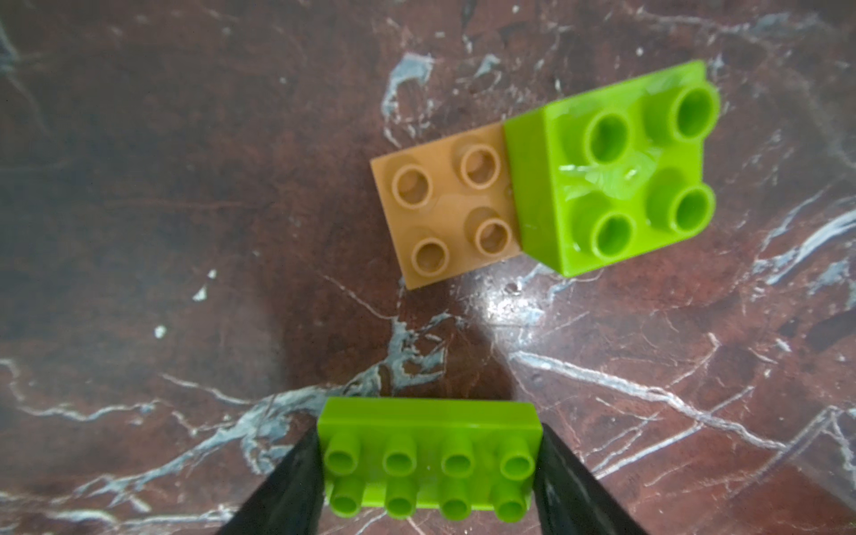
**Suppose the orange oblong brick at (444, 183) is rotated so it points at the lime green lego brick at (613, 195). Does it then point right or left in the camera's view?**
right

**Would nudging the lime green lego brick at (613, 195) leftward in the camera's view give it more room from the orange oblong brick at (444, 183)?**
no

